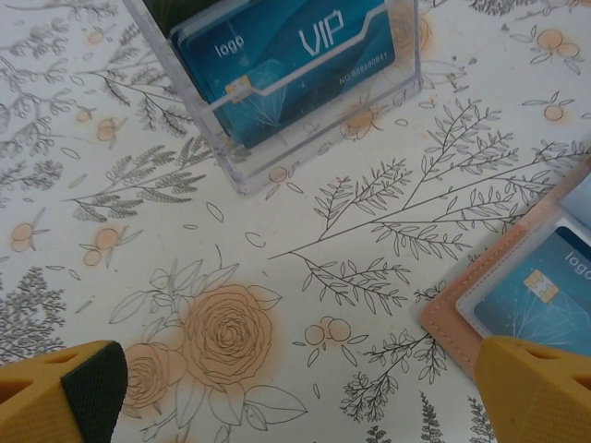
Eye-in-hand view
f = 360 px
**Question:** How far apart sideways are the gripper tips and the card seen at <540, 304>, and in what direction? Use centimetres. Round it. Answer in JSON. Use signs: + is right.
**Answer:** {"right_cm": 9}

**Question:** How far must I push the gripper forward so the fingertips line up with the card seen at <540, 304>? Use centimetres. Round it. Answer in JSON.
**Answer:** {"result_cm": 4}

